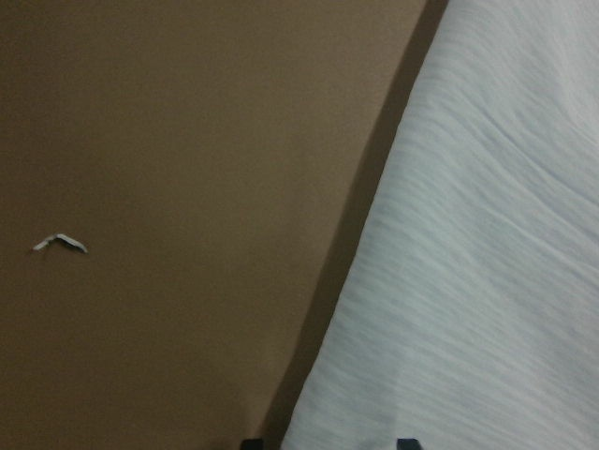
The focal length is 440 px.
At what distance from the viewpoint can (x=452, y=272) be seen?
186 mm

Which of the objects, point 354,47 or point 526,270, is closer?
point 354,47

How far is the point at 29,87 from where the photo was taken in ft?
0.452

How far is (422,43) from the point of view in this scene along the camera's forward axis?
19.0cm

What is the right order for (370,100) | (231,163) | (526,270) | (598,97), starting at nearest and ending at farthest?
(231,163) → (370,100) → (526,270) → (598,97)

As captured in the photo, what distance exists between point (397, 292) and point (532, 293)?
2.89 inches

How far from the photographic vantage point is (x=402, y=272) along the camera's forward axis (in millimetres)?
177

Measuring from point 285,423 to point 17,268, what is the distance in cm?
10.5

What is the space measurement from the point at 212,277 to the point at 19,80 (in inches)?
3.47

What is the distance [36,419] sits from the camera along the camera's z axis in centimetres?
13.4

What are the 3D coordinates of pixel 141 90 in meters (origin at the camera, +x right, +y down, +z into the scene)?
(-0.054, -0.047, 0.149)

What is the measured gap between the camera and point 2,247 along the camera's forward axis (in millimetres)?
133

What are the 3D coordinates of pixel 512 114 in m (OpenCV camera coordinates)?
(0.098, -0.052, 0.201)

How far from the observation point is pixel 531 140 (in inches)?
7.99

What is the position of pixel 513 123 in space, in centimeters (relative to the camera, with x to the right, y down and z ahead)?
(9.8, -4.8, 20.0)

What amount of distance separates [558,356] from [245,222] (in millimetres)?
163

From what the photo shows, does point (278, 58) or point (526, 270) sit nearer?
point (278, 58)

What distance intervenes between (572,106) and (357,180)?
127 mm

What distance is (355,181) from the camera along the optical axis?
17.6cm

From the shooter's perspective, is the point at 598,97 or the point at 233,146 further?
the point at 598,97

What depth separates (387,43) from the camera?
183 mm

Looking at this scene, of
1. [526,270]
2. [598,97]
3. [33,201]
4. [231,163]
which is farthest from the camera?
[598,97]

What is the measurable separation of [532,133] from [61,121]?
0.645 feet
